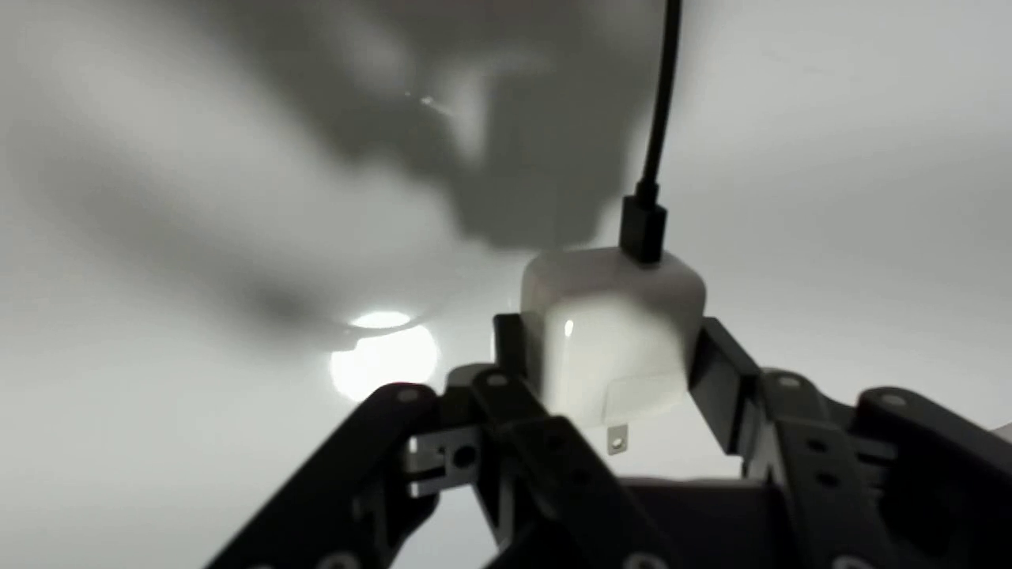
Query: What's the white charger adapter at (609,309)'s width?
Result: 4.4 centimeters.
